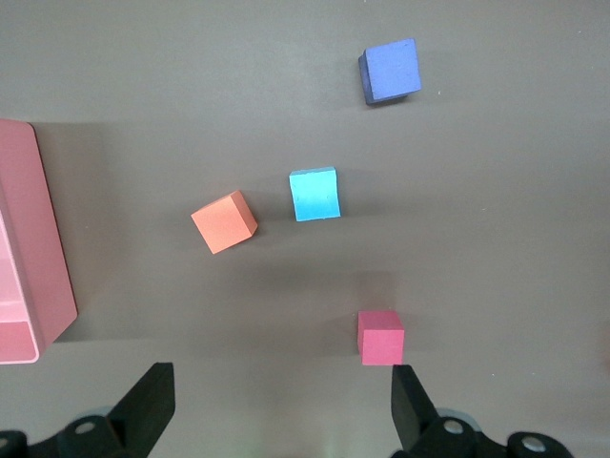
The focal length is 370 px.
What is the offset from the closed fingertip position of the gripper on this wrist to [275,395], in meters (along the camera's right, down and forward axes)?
(-0.044, 0.214, 0.462)

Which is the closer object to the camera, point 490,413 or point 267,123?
point 267,123

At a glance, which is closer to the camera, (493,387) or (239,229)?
(239,229)

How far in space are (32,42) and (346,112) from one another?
0.42m

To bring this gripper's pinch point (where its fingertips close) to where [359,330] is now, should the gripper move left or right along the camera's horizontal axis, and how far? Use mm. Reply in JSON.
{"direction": "right", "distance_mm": 90}

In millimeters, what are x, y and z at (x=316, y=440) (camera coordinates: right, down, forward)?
(16, 367, 650)

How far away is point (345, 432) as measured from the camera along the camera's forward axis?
646 mm

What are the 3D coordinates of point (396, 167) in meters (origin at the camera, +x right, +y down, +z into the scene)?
(0.125, -0.093, 0.524)

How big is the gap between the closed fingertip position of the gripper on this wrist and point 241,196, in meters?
0.40

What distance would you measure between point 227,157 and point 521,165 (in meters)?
0.42

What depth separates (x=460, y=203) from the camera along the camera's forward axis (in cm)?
53.8

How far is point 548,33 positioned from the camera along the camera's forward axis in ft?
1.57

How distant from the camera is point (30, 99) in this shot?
501 mm

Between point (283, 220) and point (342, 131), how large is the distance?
0.502 ft

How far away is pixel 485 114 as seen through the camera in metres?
0.50

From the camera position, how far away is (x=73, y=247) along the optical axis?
0.56 metres

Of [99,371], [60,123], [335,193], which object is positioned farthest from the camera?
[99,371]

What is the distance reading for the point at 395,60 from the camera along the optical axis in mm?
434

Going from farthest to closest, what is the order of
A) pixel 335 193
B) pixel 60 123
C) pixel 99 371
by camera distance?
pixel 99 371, pixel 60 123, pixel 335 193

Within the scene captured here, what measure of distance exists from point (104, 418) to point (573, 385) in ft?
2.46

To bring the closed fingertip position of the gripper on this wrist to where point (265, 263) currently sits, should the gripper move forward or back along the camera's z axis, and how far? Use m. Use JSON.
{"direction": "forward", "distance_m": 0.399}

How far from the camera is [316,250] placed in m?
0.56

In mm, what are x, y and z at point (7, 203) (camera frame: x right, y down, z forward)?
(-357, -35, 435)

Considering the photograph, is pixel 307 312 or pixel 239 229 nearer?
pixel 239 229

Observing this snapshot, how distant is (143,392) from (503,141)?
1.779ft

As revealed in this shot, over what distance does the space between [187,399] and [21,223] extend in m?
0.37

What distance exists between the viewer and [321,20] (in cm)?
47.6
